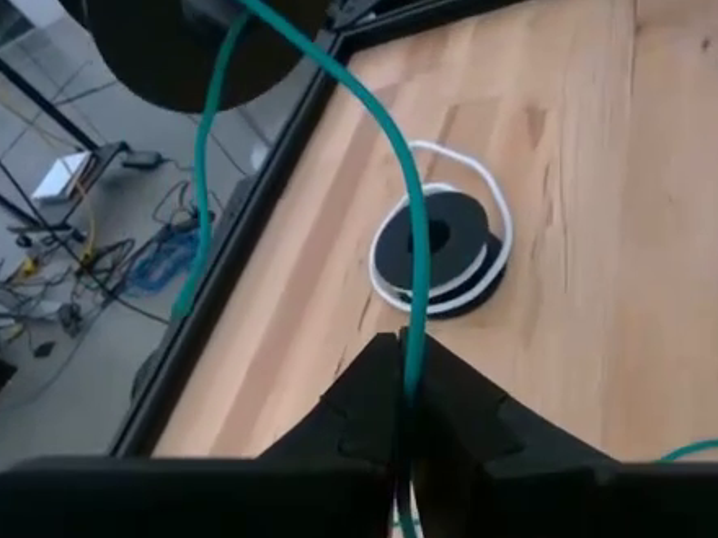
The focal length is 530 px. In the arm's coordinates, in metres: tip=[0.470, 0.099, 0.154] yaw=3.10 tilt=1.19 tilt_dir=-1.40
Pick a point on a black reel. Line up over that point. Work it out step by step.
Black reel: at (180, 30)
Going straight down, the gripper lands: below the picture
Error right in the picture ~ -0.028 m
Error up in the picture ~ 0.066 m
Picture right, in the arm's axes = (cos(yaw), sin(yaw)) = (cos(3.10), sin(3.10)) = (-0.999, 0.042)
Picture up, in the arm's axes = (-sin(yaw), cos(yaw)) = (-0.042, -0.999)
Move = error right * picture right + error up * picture up = -0.028 * (-0.999, 0.042) + 0.066 * (-0.042, -0.999) = (0.025, -0.067) m
Target = tip + move = (0.470, 0.099) + (0.025, -0.067) = (0.495, 0.032) m
Distance to move = sqrt(0.025**2 + (-0.067)**2) = 0.072 m
Lined up before moving (within 0.02 m)? 0.072 >= 0.02, so no
